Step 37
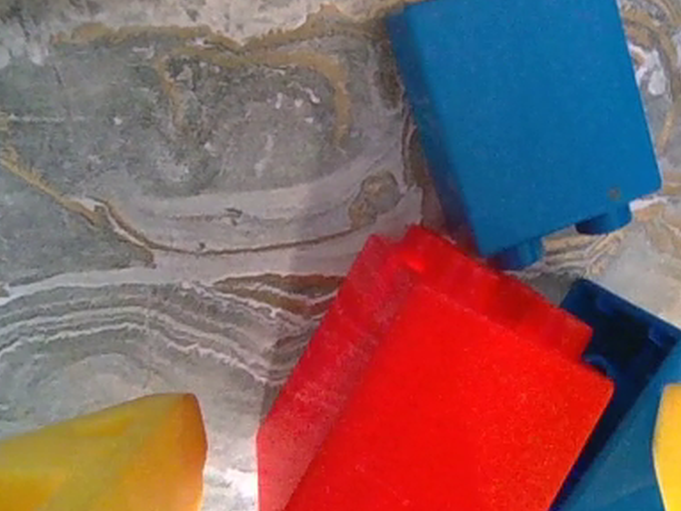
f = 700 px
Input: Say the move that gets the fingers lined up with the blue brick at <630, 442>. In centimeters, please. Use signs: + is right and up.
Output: 3.0, -0.9
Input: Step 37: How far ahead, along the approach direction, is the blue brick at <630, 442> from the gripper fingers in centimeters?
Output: 0.6
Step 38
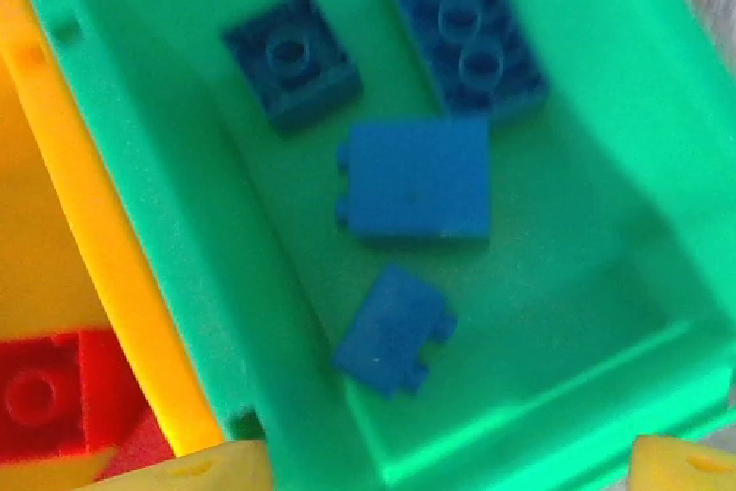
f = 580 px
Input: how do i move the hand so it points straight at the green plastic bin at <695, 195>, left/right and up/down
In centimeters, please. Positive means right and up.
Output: 5.6, 2.8
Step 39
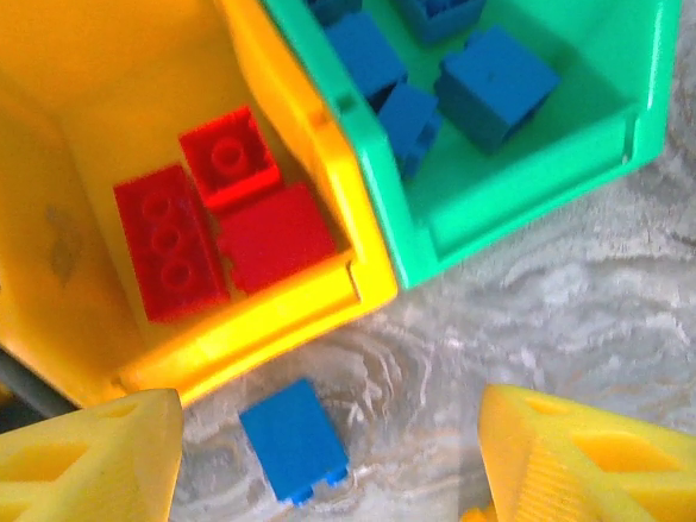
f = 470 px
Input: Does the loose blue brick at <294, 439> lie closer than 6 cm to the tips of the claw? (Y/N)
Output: N
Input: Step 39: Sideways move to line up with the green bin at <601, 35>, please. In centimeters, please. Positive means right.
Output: 10.5
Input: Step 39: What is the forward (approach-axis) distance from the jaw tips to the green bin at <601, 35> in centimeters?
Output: 12.5
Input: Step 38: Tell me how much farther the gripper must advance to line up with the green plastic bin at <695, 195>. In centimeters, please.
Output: 5.5
